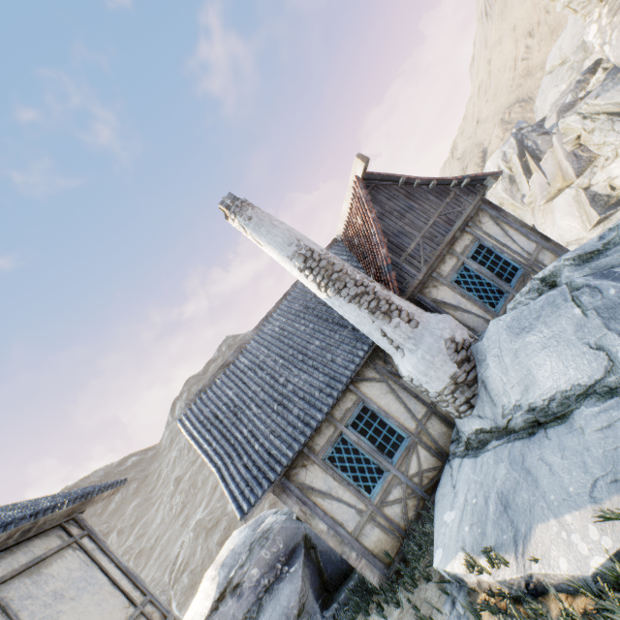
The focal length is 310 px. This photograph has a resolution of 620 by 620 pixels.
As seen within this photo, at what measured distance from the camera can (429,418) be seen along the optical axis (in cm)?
720

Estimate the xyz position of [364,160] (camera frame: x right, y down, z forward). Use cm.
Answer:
(134, -366, 759)

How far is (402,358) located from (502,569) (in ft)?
11.7

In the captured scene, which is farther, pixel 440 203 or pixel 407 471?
pixel 440 203

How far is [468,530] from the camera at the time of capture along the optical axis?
4777 millimetres

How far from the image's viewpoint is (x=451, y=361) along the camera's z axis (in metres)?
6.12

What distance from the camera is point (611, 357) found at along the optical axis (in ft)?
13.0

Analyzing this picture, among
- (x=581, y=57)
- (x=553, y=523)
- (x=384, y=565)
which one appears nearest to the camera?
(x=553, y=523)

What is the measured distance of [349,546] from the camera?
6305mm

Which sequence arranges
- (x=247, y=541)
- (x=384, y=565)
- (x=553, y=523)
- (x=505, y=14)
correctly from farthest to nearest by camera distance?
(x=505, y=14), (x=247, y=541), (x=384, y=565), (x=553, y=523)

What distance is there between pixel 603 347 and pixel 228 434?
7243 millimetres

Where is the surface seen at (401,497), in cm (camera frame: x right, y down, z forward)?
(196, 401, 663)

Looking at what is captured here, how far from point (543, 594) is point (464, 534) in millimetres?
1263

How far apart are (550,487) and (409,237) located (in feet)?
18.6

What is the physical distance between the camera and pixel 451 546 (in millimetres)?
4910

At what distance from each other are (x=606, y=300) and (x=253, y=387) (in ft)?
23.5

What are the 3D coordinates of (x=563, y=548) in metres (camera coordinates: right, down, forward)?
(2.84, 2.68, 3.48)

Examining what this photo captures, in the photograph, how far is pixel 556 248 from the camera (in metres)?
8.20

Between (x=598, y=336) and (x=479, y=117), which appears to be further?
(x=479, y=117)

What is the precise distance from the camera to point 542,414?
4785 millimetres

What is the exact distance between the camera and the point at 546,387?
15.3ft

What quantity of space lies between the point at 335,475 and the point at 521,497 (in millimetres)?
3492

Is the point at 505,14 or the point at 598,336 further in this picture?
the point at 505,14
